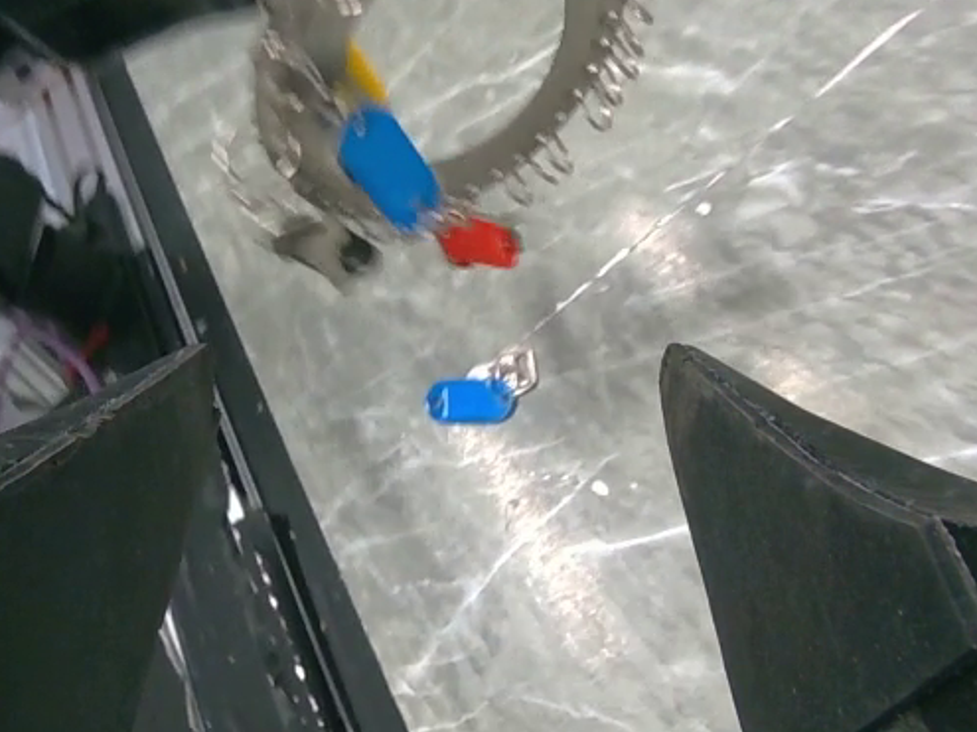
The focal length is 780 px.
Compared to 4 cm, is the blue key at pixel (379, 156) wider? True or false? Answer: false
Determine the length of the blue key at pixel (379, 156). Give it in centimetres. Answer: 3
